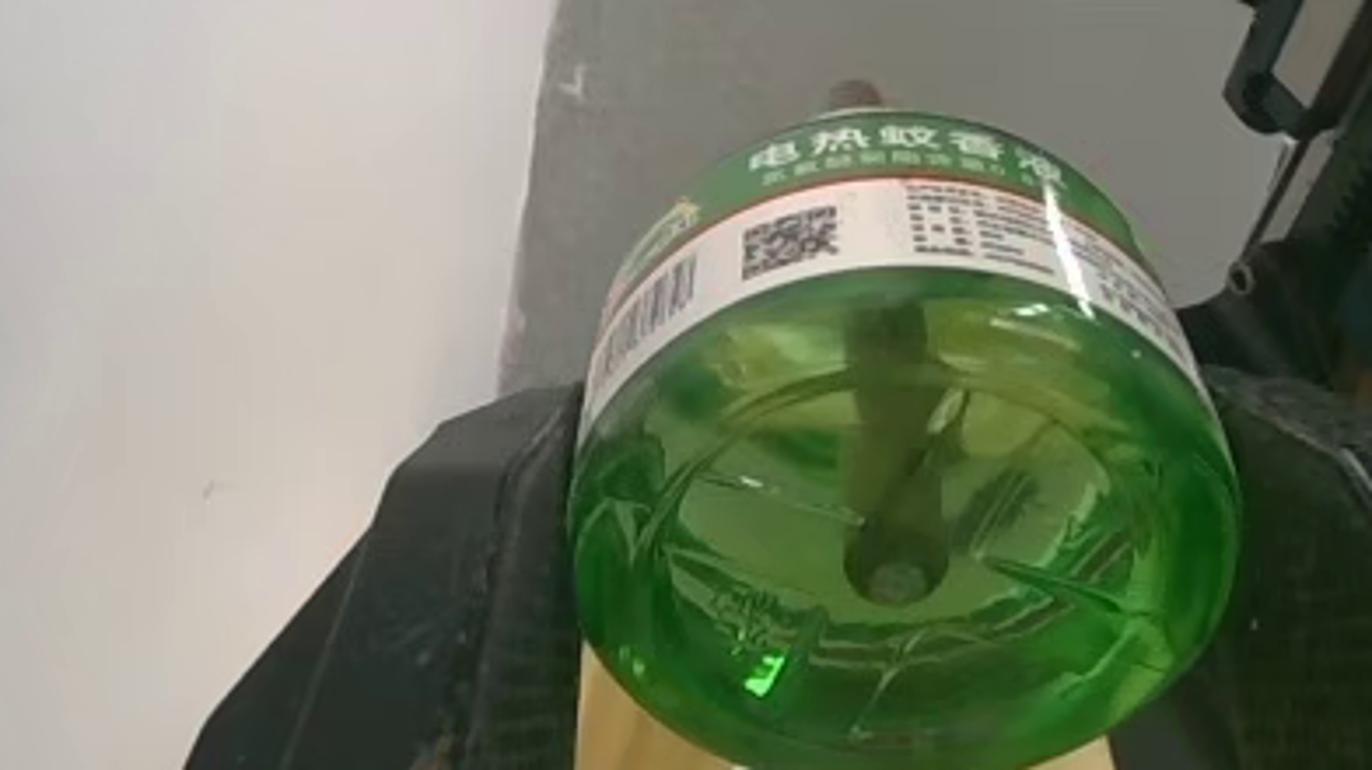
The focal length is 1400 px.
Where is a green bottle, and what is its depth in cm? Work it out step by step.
Location: (908, 502)
Endpoints: (579, 448), (1226, 448)
Apparent size = 1226 - 579 = 647 px
True size ≈ 4.0 cm
Distance from the camera = focal length · true size / apparent size = 1400 · 4.0 / 647 = 8.7 cm
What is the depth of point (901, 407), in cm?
8.3
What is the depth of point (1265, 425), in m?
0.086
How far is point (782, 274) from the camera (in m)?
0.082
